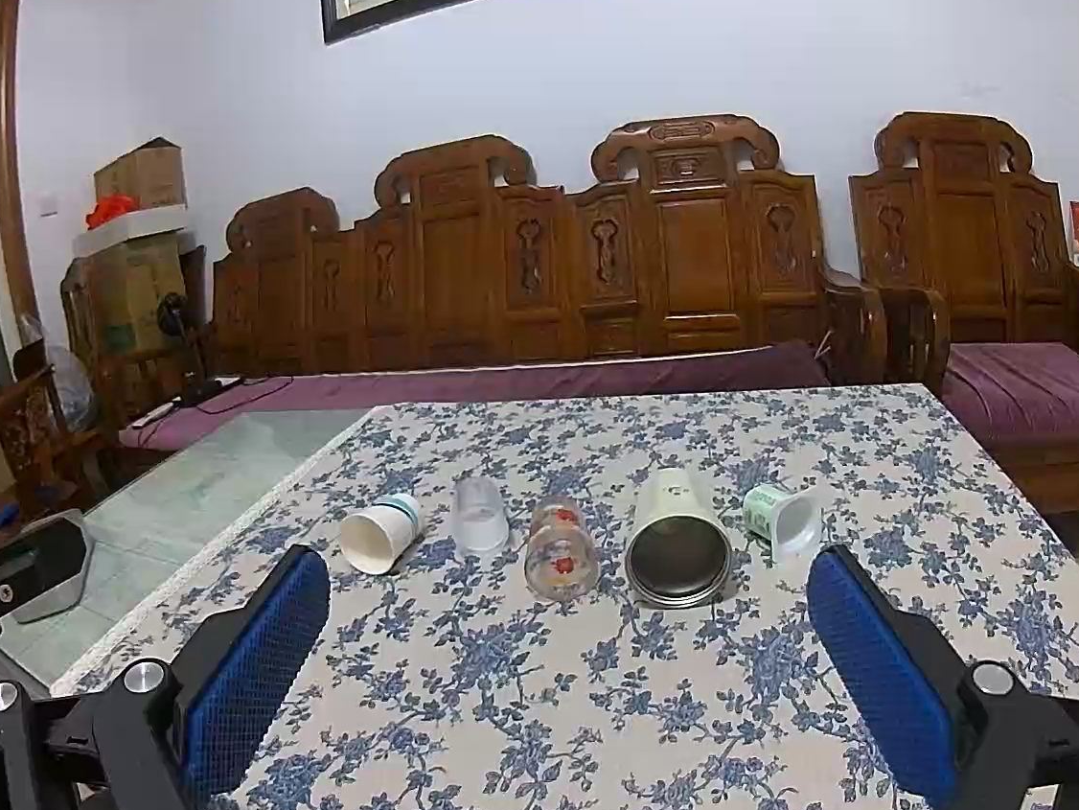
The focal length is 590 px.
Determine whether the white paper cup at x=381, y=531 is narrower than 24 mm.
No.

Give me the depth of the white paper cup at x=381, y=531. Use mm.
559

